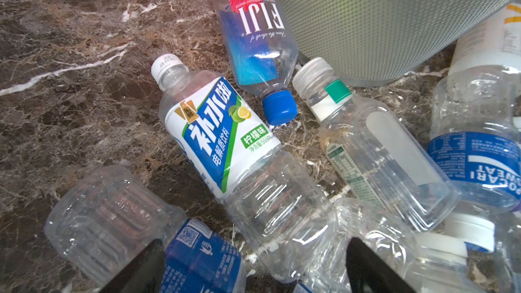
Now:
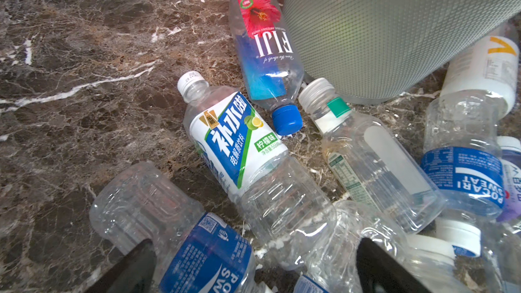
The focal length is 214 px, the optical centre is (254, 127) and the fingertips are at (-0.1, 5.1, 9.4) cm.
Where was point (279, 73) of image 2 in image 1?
[269, 53]
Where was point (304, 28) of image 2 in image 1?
[298, 0]
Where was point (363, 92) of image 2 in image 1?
[365, 73]
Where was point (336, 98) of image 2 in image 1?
[335, 81]
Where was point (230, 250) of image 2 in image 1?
[215, 266]
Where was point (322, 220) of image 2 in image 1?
[321, 218]
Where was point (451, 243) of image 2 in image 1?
[463, 239]
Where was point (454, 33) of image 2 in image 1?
[467, 3]
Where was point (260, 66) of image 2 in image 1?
[247, 46]
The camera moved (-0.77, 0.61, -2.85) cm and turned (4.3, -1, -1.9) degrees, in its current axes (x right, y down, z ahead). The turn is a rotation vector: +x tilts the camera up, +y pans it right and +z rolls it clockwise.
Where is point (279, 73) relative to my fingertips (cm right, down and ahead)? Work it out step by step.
Match in image 1: (269, 53)
Lens distortion: small
Without the rotation = (269, 53) rotated by (-4.3, 1, 1.9) degrees = (275, 71)
Shift in x = 275 - 279 = -4 px, too small to triangulate
Depth ≈ 22.3 cm
Right of the camera ≈ 2.7 cm
Down from the camera ≈ -5.3 cm
Offset = (right, down, depth) - fingertips = (2.7, -5.3, 22.3) - (-0.1, 5.1, 9.4) = (2.8, -10.4, 12.9) cm
Between the fingers? no
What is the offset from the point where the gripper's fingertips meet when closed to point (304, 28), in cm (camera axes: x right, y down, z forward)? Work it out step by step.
Match in image 1: (298, 0)
Lens distortion: small
Without the rotation = (298, 0) rotated by (-4.3, 1, 1.9) degrees = (304, 22)
Shift in y = 22 - 28 = -6 px, too small to triangulate
Depth ≈ 25.9 cm
Right of the camera ≈ 6.2 cm
Down from the camera ≈ -11.2 cm
Offset = (right, down, depth) - fingertips = (6.2, -11.2, 25.9) - (-0.1, 5.1, 9.4) = (6.3, -16.3, 16.5) cm
Between the fingers? no
